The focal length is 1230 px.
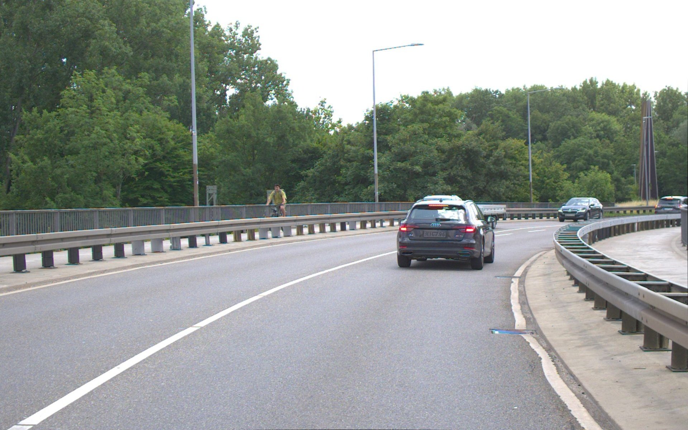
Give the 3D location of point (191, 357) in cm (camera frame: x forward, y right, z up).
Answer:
(1133, -139, -135)

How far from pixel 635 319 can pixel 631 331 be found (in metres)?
0.51

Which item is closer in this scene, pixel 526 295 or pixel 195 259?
pixel 526 295

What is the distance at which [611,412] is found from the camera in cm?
859

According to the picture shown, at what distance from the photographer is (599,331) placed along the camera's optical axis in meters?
13.2

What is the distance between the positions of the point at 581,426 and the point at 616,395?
1.14 metres

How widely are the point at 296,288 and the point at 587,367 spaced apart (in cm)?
927

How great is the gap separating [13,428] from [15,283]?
11340 mm

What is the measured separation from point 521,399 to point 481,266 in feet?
49.6

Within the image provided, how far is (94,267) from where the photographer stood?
22850 millimetres

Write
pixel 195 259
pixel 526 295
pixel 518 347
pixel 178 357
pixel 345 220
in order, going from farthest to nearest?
1. pixel 345 220
2. pixel 195 259
3. pixel 526 295
4. pixel 518 347
5. pixel 178 357

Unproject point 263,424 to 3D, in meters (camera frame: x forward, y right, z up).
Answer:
(8.17, -0.52, -1.41)

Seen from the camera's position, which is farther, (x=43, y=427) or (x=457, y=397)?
(x=457, y=397)

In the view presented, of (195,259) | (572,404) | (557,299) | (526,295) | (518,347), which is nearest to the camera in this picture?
(572,404)

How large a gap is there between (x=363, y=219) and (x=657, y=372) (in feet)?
122

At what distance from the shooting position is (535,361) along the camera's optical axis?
11.4 metres

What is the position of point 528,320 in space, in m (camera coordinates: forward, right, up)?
(14.97, 2.27, -1.33)

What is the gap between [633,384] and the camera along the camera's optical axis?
31.7 ft

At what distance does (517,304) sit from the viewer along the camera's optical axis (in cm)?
1738

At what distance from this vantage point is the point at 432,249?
24233mm

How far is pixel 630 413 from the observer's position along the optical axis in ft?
28.0

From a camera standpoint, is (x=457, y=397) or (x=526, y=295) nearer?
(x=457, y=397)

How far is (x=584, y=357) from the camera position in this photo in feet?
37.5
